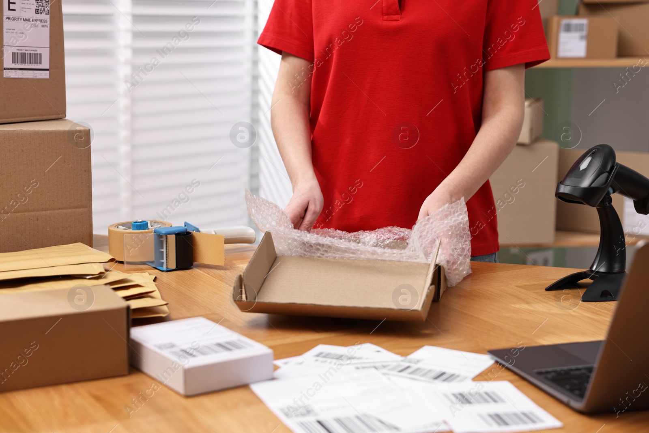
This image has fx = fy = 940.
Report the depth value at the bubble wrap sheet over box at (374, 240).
Around 1.59 meters.

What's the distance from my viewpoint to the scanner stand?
I'd estimate 1.51 meters.

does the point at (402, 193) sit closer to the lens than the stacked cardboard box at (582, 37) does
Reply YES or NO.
YES

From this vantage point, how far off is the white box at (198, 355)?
Roughly 1.18 meters.

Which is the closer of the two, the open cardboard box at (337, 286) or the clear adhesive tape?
Pretty sure it's the open cardboard box.

